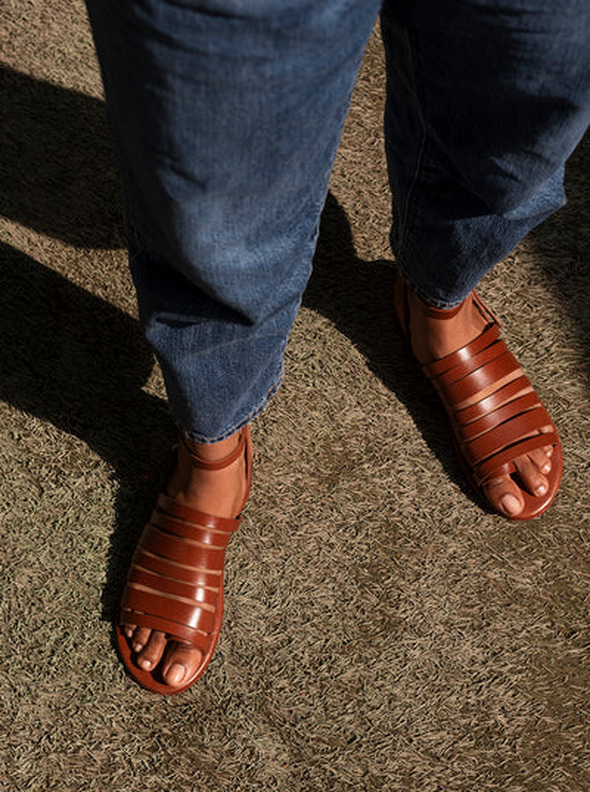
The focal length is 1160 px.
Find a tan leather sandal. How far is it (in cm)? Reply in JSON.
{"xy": [180, 577], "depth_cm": 95.2}
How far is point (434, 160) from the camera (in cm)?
87.8
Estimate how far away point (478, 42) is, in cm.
74.0
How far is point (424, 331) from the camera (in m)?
1.03
